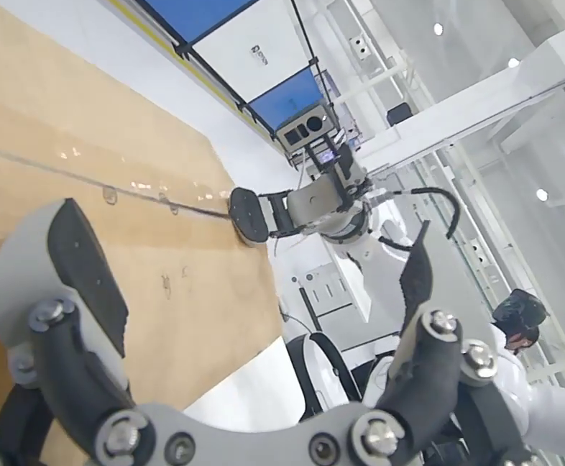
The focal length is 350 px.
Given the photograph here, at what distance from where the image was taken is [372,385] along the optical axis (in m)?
1.91

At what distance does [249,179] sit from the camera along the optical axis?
3.60m

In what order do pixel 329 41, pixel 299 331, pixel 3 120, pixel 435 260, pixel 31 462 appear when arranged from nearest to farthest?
pixel 31 462
pixel 435 260
pixel 3 120
pixel 299 331
pixel 329 41

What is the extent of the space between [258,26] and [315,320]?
9.421ft

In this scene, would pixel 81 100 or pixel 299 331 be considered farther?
pixel 299 331

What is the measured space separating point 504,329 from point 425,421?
2211mm

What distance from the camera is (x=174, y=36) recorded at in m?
2.83

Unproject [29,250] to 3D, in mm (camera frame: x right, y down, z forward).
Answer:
(-60, 4, 75)

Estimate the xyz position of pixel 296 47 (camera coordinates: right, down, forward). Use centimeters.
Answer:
(16.4, -205.7, 369.1)

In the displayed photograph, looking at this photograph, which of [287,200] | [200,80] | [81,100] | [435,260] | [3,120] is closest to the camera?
[435,260]

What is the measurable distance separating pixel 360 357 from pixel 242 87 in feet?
10.28

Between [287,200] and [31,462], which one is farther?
[287,200]

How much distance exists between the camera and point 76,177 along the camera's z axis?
161 millimetres

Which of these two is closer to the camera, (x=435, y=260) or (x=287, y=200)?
(x=435, y=260)

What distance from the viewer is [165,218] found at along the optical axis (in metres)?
0.22

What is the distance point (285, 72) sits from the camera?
4.00 m

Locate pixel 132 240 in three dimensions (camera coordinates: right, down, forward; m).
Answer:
(-0.083, 0.004, 0.185)

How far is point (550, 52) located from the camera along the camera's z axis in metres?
4.09

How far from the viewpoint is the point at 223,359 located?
0.24 meters

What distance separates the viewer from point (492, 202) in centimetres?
661.9

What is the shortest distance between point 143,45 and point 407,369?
2870mm

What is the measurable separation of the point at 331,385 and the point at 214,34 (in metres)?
3.02

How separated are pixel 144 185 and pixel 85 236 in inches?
4.92
